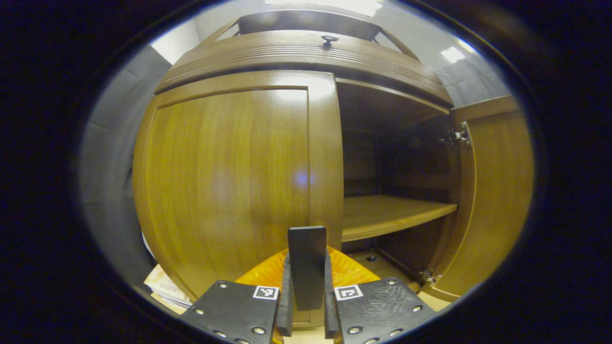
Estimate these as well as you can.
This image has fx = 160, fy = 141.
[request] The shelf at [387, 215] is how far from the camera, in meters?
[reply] about 0.237 m
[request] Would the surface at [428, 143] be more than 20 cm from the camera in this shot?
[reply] yes
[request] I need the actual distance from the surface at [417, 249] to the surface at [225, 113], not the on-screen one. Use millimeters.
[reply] about 531 mm
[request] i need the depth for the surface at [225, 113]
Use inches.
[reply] about 5.1 in
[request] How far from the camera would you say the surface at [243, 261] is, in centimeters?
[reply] about 12.2 cm
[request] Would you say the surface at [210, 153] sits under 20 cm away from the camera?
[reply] yes
